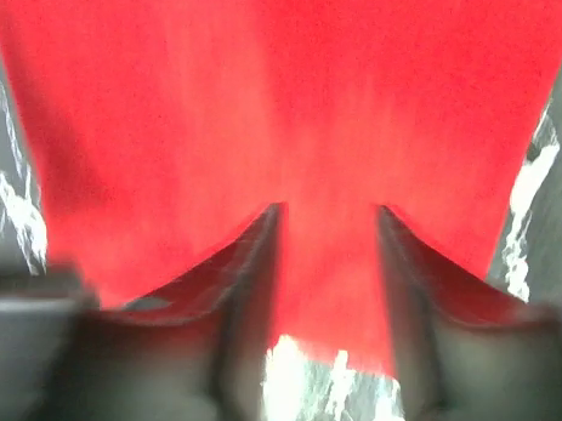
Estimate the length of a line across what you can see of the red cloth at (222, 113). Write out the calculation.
True size ≈ 26.0 cm
Edge pixels: (20, 113), (538, 113)
Size in the image = 538 − 20 = 518 px
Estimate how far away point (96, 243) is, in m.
0.28
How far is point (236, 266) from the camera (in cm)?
9.5
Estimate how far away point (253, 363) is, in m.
0.10
